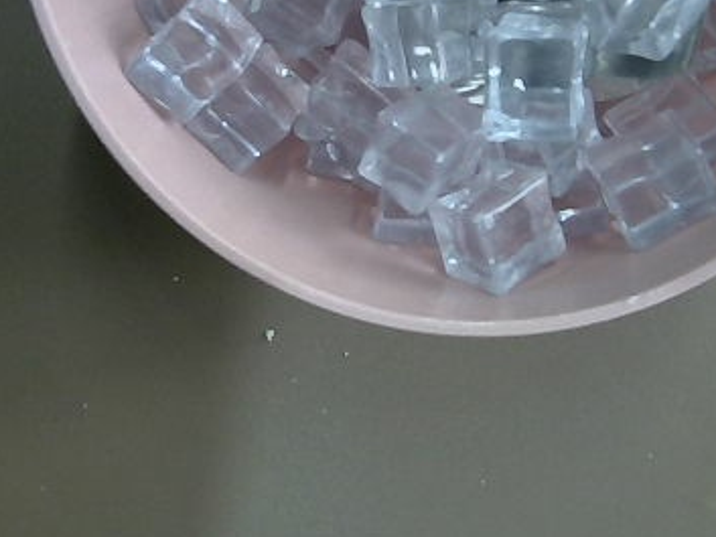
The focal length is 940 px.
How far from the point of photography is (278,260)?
213 mm

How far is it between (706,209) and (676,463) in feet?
0.403

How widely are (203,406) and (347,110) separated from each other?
12.2 cm

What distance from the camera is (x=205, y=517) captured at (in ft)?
1.036

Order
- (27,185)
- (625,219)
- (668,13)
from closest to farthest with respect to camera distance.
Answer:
1. (668,13)
2. (625,219)
3. (27,185)

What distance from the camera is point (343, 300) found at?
0.674ft

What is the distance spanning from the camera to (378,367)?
308 millimetres

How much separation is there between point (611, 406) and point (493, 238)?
116mm

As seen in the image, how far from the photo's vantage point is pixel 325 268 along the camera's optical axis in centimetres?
22.1

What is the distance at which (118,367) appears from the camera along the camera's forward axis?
0.308 m

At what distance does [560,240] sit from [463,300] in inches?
1.16

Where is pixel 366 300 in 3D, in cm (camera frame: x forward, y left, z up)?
(20.9, -0.2, -0.7)

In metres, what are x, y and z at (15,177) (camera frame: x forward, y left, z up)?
(0.298, 0.110, 0.029)

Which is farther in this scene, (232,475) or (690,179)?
(232,475)

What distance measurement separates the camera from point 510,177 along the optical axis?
0.217 m

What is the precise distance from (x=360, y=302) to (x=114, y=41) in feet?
0.286

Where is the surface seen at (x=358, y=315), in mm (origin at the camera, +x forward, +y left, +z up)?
(205, 0, -10)

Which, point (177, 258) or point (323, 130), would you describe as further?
point (177, 258)

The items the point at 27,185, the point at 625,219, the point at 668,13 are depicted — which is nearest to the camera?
the point at 668,13

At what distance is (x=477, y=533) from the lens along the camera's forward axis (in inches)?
12.45

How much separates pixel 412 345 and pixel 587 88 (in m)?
0.118

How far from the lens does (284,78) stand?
9.31 inches

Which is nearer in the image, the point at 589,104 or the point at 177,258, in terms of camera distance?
the point at 589,104
